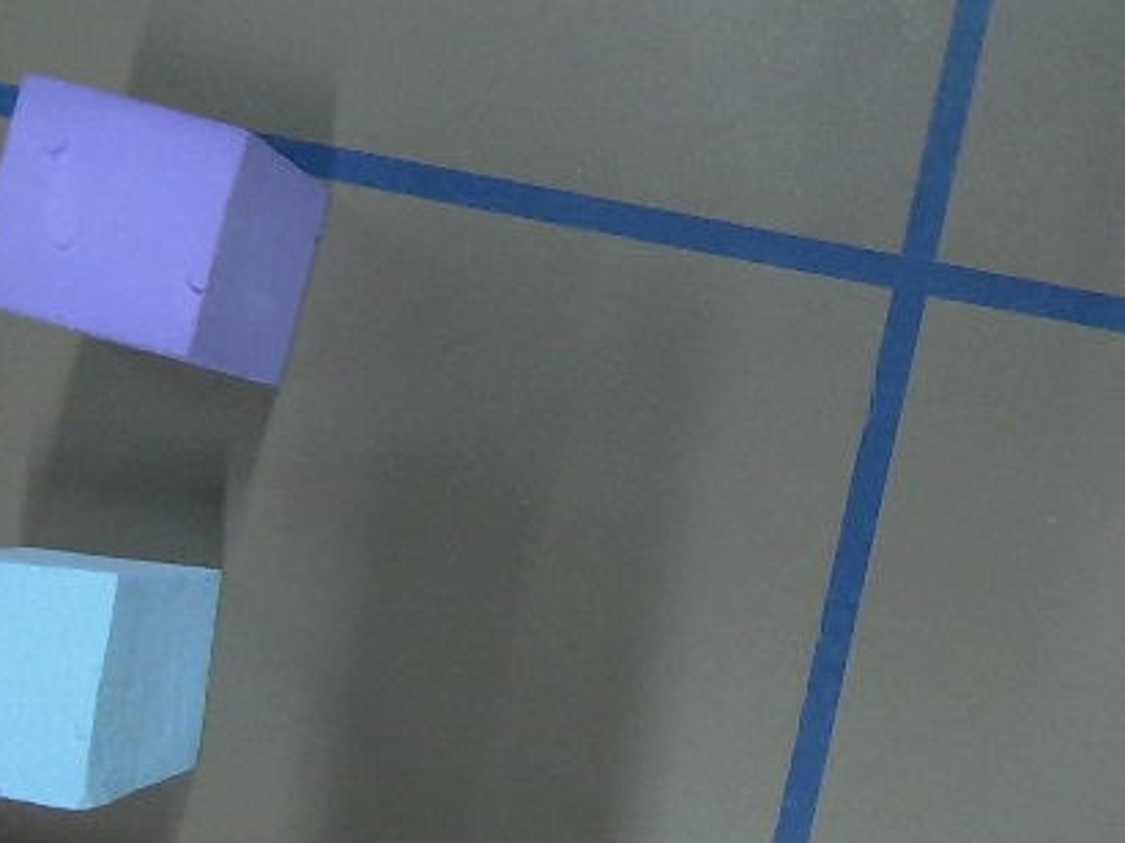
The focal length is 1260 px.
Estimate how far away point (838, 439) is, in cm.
37.0
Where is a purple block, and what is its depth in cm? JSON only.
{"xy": [146, 228], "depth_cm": 31.8}
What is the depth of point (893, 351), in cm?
37.0
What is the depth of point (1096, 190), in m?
0.367
